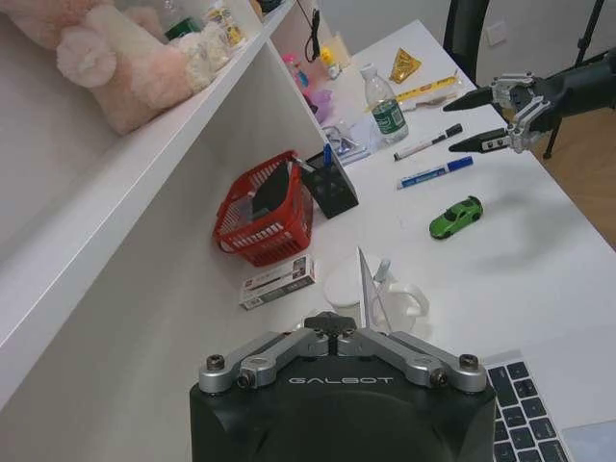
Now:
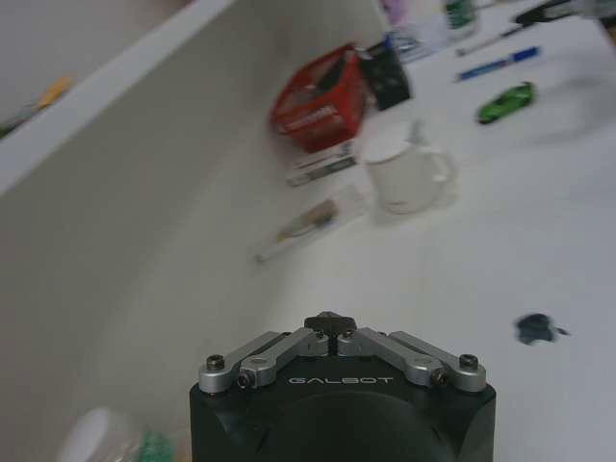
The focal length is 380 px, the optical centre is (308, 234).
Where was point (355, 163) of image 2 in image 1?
[312, 282]
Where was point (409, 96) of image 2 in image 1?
[356, 204]
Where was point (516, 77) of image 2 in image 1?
[458, 188]
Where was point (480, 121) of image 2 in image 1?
[434, 237]
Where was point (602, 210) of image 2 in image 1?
[587, 353]
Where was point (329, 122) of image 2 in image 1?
[278, 239]
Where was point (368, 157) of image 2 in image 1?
[334, 299]
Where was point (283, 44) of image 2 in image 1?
[220, 155]
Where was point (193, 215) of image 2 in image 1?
[136, 376]
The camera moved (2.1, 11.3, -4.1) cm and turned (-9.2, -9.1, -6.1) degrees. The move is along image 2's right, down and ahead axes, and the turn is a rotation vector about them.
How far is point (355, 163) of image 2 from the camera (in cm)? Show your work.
In image 1: (312, 282)
Lens distortion: small
With the camera's turn undone = (312, 282) rotated by (9.2, 9.1, 6.1) degrees = (371, 224)
Disparity in y = 224 − 163 = 61 px
Pixels from centre = 224 − 234 = -10 px
Depth = (focal length × move down − pixels from centre × move ahead) / disparity = (380 × 11.3 − (-10) × (-4.1)) / 61 = (4294 − 41) / 61 = 4253 / 61 = 69.7 cm
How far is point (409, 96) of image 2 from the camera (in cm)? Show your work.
In image 1: (356, 204)
Lens distortion: small
With the camera's turn undone = (356, 204) rotated by (9.2, 9.1, 6.1) degrees = (428, 148)
Disparity in y = 148 − 96 = 52 px
Pixels from centre = 148 − 234 = -86 px
Depth = (focal length × move down − pixels from centre × move ahead) / disparity = (380 × 11.3 − (-86) × (-4.1)) / 52 = (4294 − 352.6) / 52 = 3941.4 / 52 = 75.8 cm
